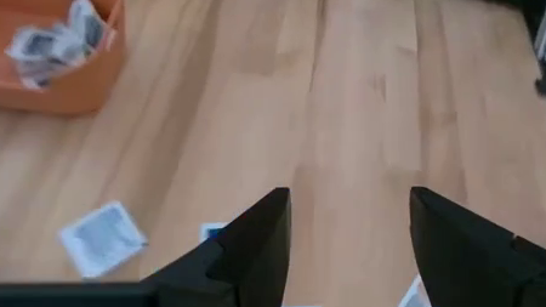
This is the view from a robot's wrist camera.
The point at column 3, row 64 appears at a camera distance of 403 millimetres.
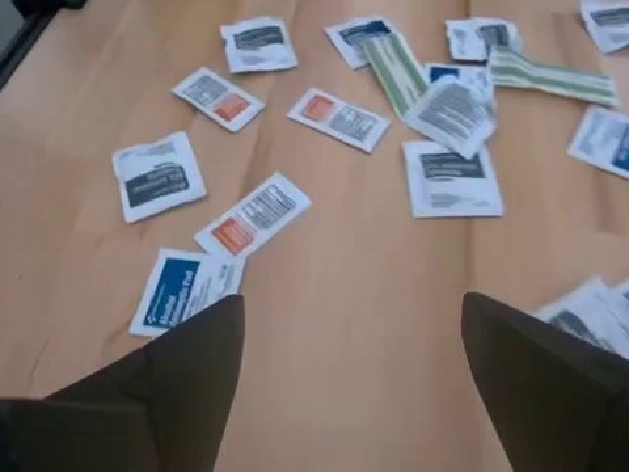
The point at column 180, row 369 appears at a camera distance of 66 millimetres.
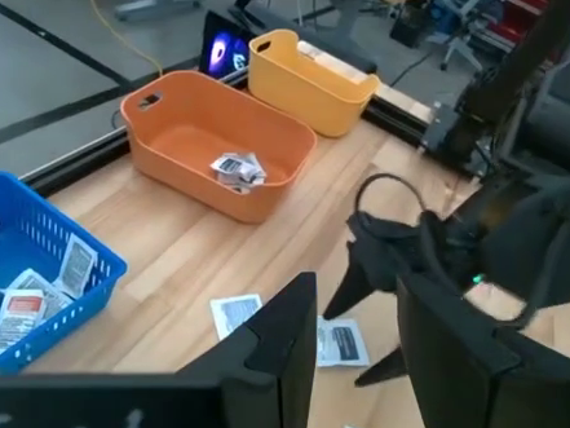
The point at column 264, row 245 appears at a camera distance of 481 millimetres.
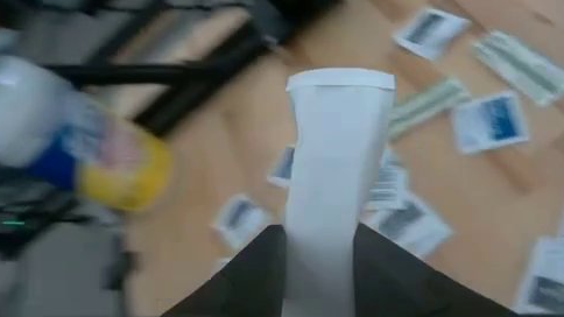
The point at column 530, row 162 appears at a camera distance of 285 millimetres.
